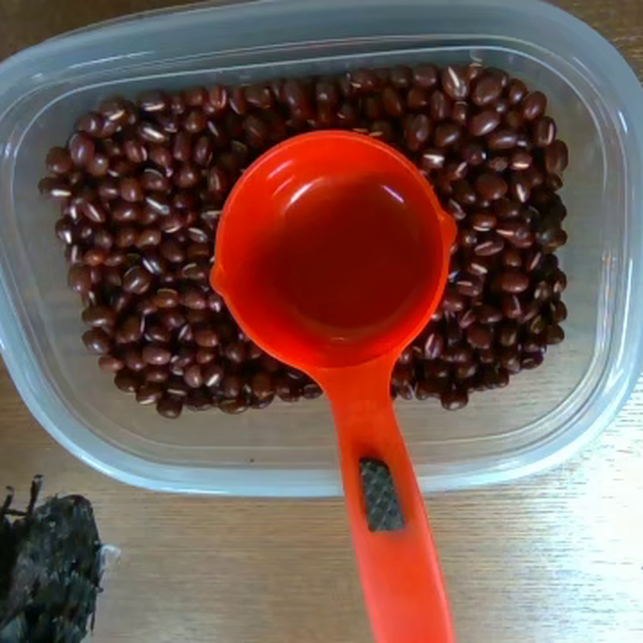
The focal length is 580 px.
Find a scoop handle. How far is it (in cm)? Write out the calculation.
Position in the image: (400, 577)
Edges: (348, 516), (421, 500)
Apparent span = √((421 − 348)² + (516 − 500)²) = 75 px
Physical span ≈ 1.9 cm
Distance = focal length × physical span ÷ apparent span = 580 × 1.9 ÷ 75 = 14.7 cm
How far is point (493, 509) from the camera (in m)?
0.247
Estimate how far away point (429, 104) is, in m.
0.142
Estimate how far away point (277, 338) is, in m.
0.147
